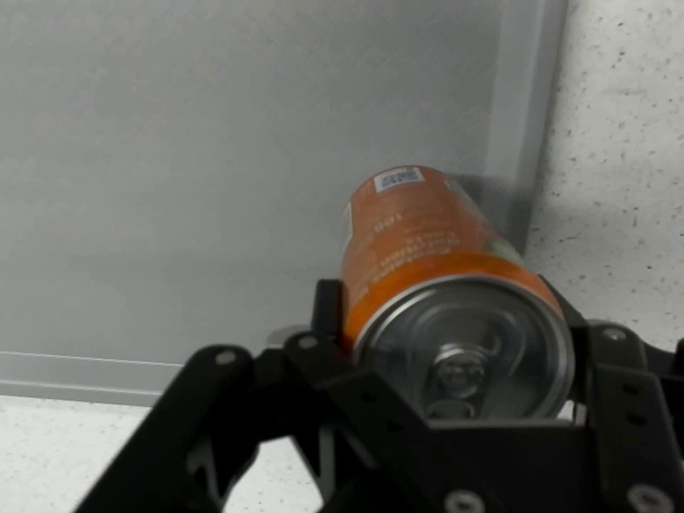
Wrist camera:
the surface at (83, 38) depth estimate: 23.5 centimetres
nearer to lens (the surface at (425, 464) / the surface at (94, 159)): The surface at (425, 464)
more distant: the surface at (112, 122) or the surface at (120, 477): The surface at (112, 122)
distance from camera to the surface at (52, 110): 25.0 centimetres
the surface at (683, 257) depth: 25.8 centimetres
